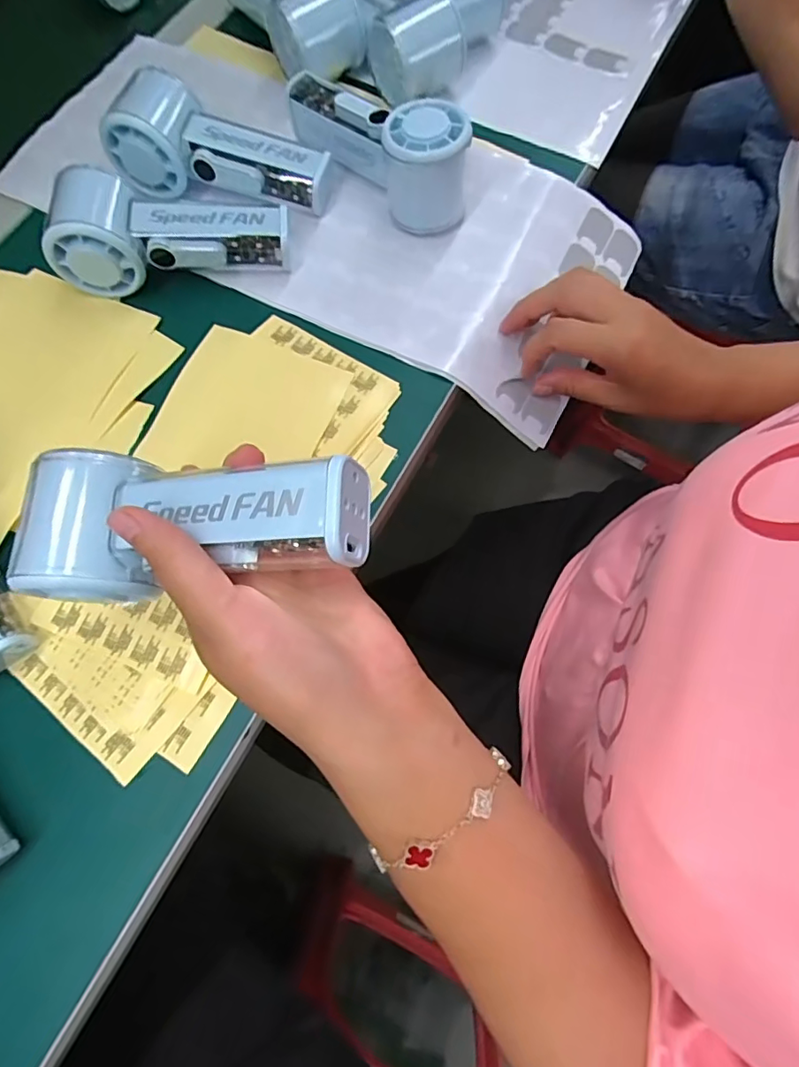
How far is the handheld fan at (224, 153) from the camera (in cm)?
37.1
